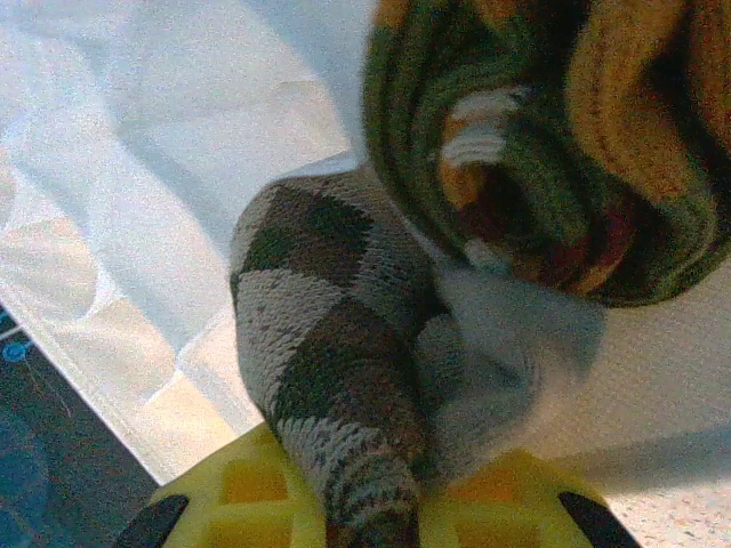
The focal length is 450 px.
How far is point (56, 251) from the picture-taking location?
0.764 feet

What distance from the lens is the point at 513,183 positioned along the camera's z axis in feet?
0.214

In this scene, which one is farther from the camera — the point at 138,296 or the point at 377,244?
the point at 138,296

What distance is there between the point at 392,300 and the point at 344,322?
0.011 meters

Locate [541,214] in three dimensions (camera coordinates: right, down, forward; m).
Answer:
(0.024, -0.009, 0.061)

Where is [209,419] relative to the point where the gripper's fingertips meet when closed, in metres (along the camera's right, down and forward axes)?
(-0.091, 0.045, 0.159)

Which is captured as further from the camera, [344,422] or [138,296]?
[138,296]

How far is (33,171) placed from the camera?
19.9cm

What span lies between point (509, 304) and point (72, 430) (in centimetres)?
49.9

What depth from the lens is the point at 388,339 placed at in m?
0.075

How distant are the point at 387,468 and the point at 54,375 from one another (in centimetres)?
50.0

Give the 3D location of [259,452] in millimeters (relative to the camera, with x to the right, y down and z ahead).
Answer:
(-18, 28, 73)

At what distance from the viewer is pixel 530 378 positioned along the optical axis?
6.8 centimetres

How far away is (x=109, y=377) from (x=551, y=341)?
0.255 meters

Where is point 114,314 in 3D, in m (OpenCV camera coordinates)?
(-0.140, 0.020, 0.246)

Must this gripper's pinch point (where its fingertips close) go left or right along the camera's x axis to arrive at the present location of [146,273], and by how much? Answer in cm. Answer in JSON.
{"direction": "left", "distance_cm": 9.4}

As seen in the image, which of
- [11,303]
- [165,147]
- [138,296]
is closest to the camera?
[165,147]

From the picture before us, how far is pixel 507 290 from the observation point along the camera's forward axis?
0.245 ft

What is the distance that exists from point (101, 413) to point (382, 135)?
25.4 cm

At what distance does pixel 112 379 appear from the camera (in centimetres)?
25.1

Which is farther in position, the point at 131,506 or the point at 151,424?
the point at 131,506

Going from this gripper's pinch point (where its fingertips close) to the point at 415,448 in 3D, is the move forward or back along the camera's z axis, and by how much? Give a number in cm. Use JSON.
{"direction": "back", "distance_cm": 2.7}

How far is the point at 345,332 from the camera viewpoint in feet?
0.236

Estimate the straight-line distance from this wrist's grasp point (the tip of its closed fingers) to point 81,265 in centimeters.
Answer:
21.2

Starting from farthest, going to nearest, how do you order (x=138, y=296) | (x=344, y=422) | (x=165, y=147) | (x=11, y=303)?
(x=11, y=303) > (x=138, y=296) > (x=165, y=147) > (x=344, y=422)

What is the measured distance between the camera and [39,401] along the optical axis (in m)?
0.427

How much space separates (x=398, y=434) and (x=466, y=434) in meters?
0.012
